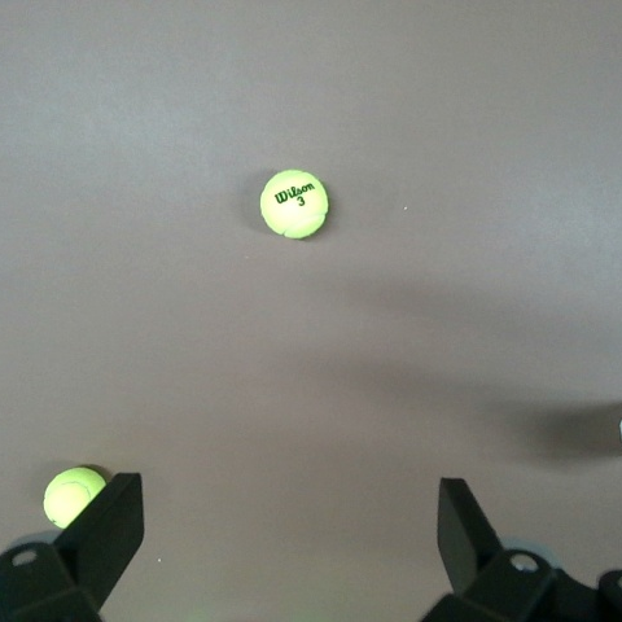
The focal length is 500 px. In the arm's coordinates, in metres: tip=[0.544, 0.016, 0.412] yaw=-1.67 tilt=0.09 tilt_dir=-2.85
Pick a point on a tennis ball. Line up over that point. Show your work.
Tennis ball: at (294, 197)
Where the gripper would land: (301, 309)
Offset right in the picture ≈ -0.002 m
Offset up in the picture ≈ 0.121 m
Picture right, in the arm's axes = (cos(yaw), sin(yaw)) = (cos(-1.67), sin(-1.67)) = (-0.099, -0.995)
Picture up, in the arm's axes = (-sin(yaw), cos(yaw)) = (0.995, -0.099)
Move = offset right × picture right + offset up × picture up = -0.002 × (-0.099, -0.995) + 0.121 × (0.995, -0.099) = (0.121, -0.010) m
Target = tip + move = (0.544, 0.016) + (0.121, -0.010) = (0.665, 0.006) m
Length of the move = √(0.121² + (-0.010)²) = 0.121 m
Lined up already (within 0.02 m)? 0.121 ≥ 0.02, so no
